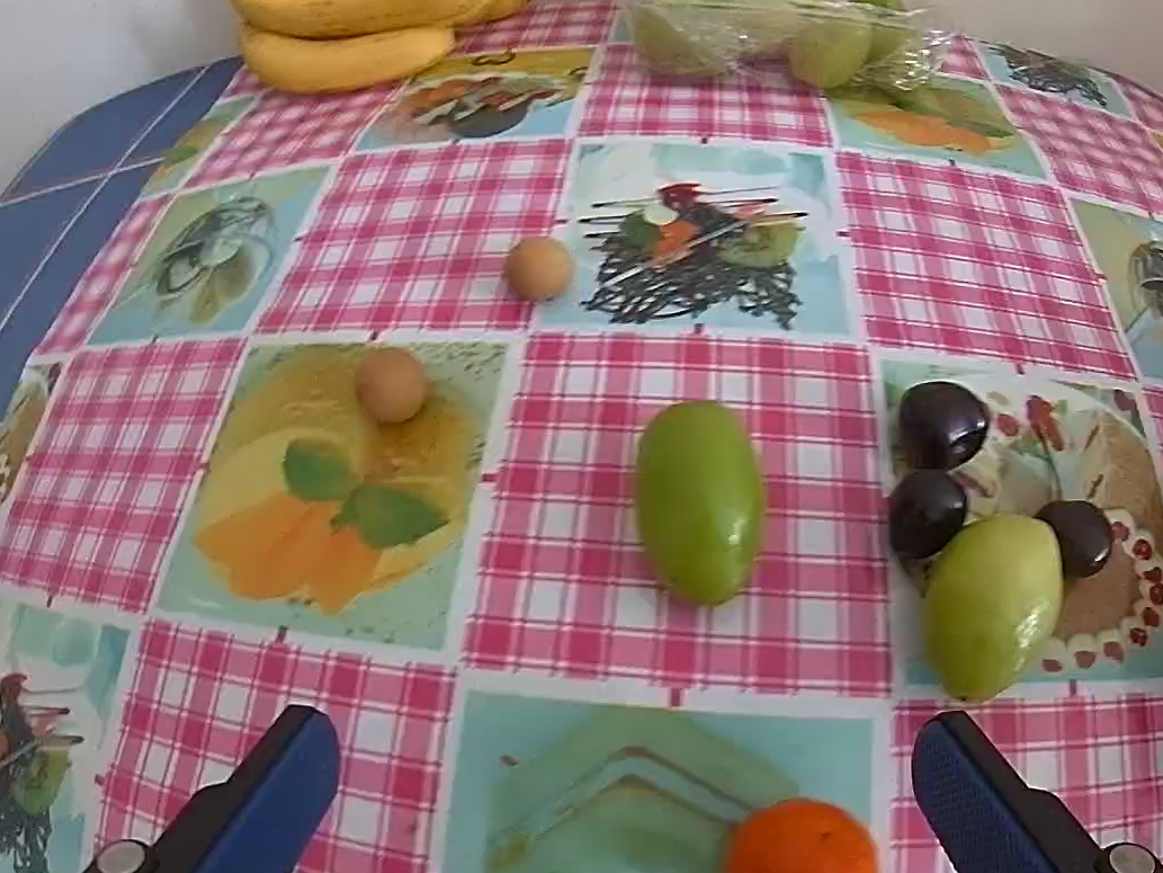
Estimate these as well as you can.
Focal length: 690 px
Prompt: Tallying items from right to left across the image, does the small round brown fruit at (392, 383) get tallied before the green fruit at (698, 484)?
Response: no

Prompt: If the small round brown fruit at (392, 383)'s image x-coordinate (increasing rightward) were mistakenly reported using the green fruit at (698, 484)'s, would the value be too small or too large?
Response: too large

